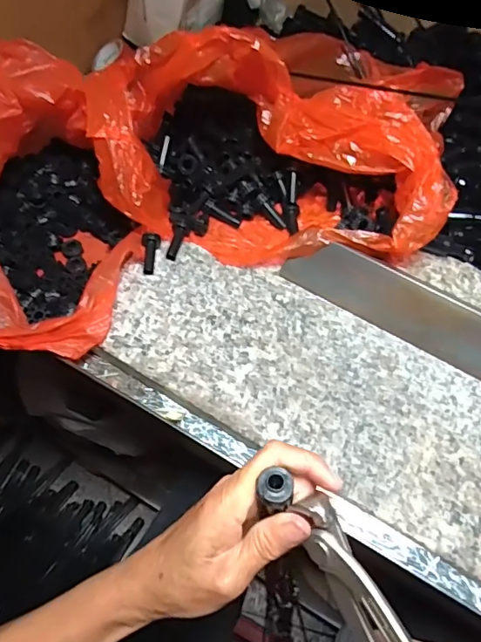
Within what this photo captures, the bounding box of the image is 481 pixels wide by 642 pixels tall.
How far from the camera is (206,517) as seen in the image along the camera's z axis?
0.264 meters

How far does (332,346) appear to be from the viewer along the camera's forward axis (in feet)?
1.407

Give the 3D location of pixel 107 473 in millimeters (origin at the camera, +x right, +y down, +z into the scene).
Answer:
(-284, 325, 1068)

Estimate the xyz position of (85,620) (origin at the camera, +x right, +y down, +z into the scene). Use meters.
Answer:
(-0.085, 0.165, 0.276)

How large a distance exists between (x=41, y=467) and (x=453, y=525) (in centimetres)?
96.0

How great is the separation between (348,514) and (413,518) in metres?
0.046

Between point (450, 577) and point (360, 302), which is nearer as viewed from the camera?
point (450, 577)

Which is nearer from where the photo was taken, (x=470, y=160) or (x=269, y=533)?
(x=269, y=533)

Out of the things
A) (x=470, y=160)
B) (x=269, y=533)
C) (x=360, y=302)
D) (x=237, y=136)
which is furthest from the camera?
(x=470, y=160)

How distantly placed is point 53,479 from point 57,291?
31.25 inches

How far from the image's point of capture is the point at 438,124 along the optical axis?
0.497m

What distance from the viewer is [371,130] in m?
0.420

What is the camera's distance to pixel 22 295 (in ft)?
1.459

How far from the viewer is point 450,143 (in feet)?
1.888

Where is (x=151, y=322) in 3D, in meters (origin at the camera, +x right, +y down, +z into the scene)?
(-0.077, 0.001, 0.430)

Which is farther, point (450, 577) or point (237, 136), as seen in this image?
point (237, 136)

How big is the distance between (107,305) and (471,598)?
34.3cm

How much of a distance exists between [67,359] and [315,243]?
0.234 m

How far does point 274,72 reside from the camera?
0.422 metres

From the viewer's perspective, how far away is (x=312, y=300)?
0.450 metres

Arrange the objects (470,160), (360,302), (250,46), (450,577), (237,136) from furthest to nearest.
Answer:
(470,160), (237,136), (360,302), (250,46), (450,577)

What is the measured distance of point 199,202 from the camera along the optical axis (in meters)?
0.481

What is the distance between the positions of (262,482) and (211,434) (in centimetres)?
14.8
